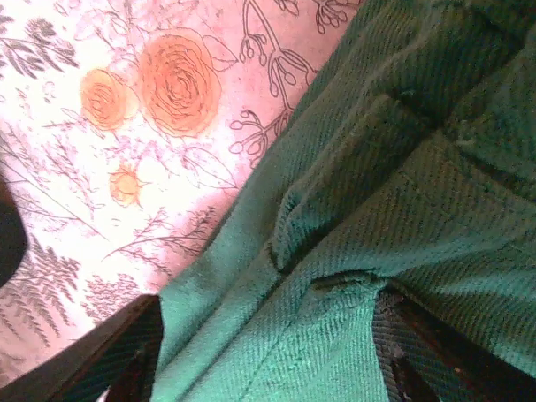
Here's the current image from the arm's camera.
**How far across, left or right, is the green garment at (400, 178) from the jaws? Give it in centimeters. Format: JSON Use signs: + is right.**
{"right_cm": 2.9}

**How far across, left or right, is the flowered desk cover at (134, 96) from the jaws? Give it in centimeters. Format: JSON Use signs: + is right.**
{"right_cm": -5.5}

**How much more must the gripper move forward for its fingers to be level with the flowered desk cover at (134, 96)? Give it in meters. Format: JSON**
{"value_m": 0.074}

